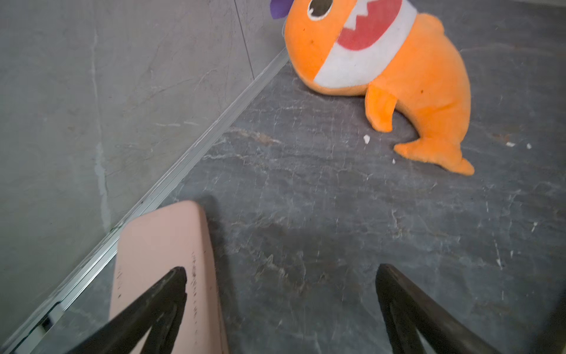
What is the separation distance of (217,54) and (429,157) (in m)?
0.270

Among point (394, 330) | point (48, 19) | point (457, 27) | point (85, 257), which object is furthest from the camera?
point (457, 27)

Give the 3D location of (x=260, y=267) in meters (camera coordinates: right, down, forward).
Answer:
(-0.017, 0.073, 0.162)

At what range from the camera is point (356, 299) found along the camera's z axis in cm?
14.3

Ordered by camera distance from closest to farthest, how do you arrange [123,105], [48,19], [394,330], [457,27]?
[394,330] < [48,19] < [123,105] < [457,27]

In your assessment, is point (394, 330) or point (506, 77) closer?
point (394, 330)

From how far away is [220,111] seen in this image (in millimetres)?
308

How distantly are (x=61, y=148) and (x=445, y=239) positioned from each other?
335mm

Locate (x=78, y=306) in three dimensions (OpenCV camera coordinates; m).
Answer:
(-0.176, 0.110, 0.171)

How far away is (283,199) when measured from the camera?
18.8 cm

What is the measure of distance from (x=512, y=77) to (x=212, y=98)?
1.196 ft

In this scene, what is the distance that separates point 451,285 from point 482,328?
0.025 m

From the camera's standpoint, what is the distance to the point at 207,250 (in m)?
0.158

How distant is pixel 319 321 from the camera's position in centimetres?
13.9

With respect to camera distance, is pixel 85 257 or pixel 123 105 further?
pixel 85 257

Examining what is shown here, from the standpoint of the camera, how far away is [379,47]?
0.574 feet

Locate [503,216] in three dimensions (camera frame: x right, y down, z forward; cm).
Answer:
(17.5, 3.3, 15.6)

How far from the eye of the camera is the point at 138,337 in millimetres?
64

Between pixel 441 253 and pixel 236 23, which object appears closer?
pixel 441 253

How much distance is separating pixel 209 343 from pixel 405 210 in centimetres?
17.2

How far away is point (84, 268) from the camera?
22.9cm

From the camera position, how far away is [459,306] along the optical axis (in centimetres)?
13.4

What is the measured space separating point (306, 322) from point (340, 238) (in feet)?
0.206
